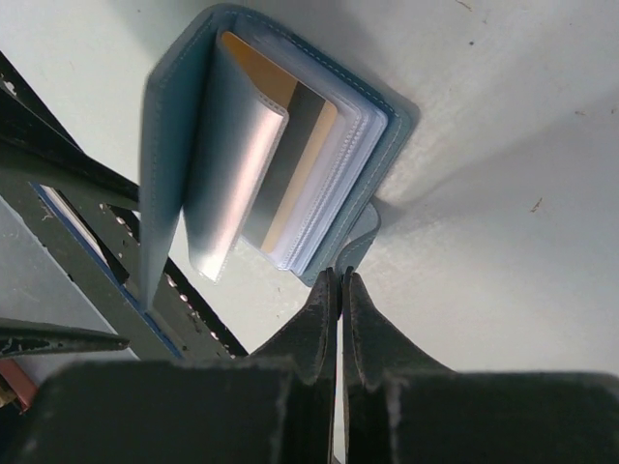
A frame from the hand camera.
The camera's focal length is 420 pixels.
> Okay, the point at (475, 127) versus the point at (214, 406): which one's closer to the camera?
the point at (214, 406)
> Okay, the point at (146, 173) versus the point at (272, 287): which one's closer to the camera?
the point at (146, 173)
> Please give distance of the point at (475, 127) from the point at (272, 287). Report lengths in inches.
5.6 inches
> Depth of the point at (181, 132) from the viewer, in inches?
5.4 inches
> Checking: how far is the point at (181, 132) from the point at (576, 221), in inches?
5.3 inches
